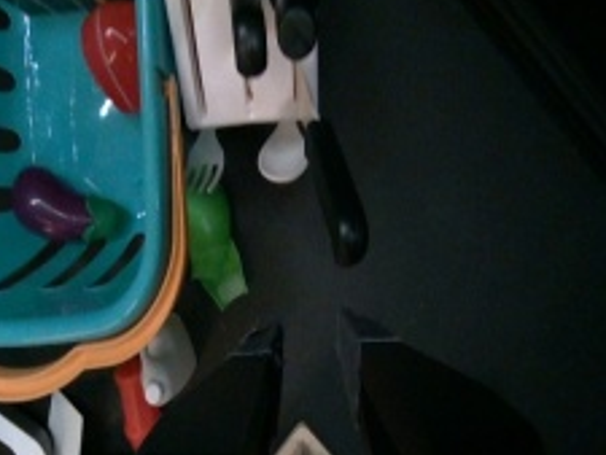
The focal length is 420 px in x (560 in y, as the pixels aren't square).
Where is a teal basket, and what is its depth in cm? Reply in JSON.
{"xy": [20, 87], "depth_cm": 30.3}
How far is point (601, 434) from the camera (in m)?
0.34
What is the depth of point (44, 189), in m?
0.29
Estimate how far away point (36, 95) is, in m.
0.31
